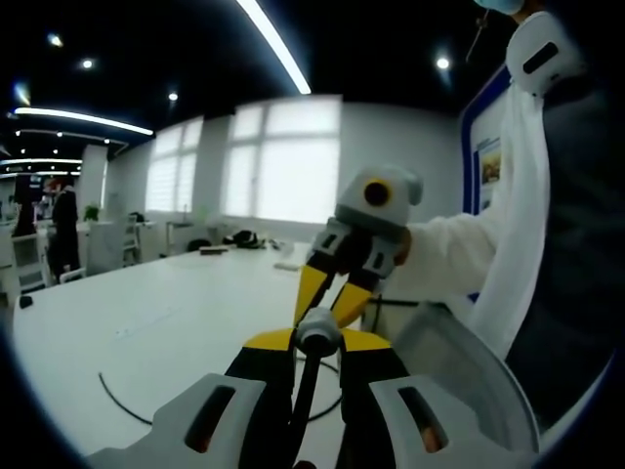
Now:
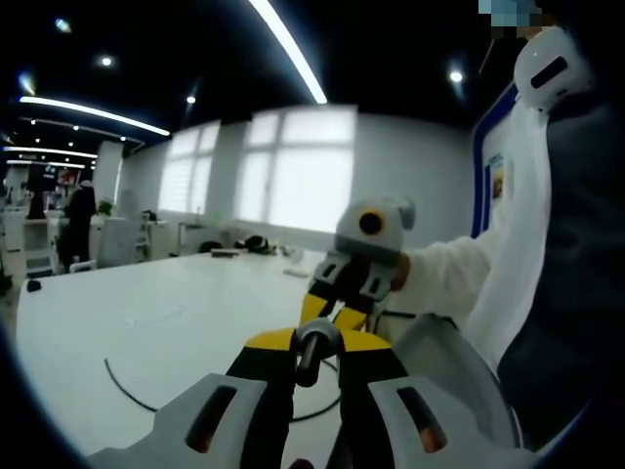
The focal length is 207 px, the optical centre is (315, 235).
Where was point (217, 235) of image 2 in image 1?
[205, 233]
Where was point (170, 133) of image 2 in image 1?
[153, 132]
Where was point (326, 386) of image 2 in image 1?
[327, 387]
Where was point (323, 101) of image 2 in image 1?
[307, 91]
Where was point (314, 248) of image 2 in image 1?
[304, 240]
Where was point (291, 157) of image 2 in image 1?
[277, 149]
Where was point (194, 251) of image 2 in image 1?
[183, 250]
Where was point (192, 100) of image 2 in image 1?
[175, 97]
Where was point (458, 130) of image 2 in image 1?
[445, 116]
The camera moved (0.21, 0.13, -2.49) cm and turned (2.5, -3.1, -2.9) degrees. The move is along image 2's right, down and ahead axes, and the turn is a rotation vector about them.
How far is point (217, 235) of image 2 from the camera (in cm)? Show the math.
In image 1: (205, 233)
Lens distortion: too large to triangulate
Depth ≈ 175.7 cm
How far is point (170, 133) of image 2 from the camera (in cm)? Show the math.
In image 1: (153, 132)
Lens distortion: too large to triangulate
Depth ≈ 320.1 cm
